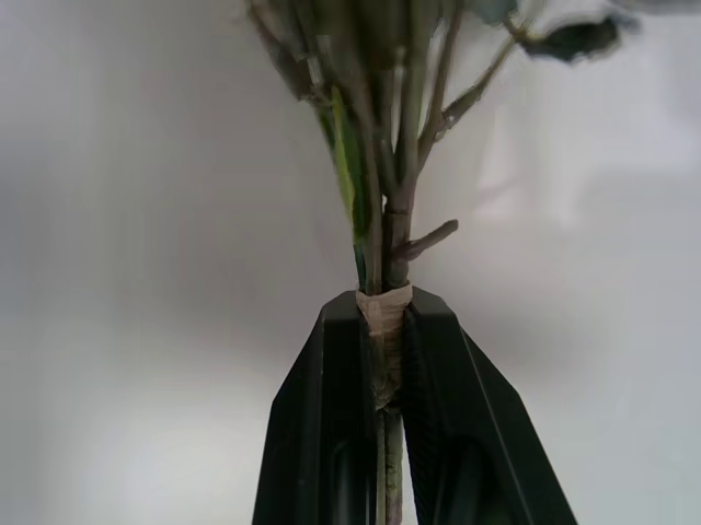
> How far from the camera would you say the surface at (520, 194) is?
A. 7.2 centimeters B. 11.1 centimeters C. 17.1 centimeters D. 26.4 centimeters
B
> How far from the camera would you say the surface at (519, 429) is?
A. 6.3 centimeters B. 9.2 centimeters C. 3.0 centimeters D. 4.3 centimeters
A
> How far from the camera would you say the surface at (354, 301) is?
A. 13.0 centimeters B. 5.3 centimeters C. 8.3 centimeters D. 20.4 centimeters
C
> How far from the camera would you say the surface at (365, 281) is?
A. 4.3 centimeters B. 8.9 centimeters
B
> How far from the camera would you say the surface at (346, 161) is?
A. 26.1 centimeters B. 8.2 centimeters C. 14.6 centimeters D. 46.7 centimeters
B
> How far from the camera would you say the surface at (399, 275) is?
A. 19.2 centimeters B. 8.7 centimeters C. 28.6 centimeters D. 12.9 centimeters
B
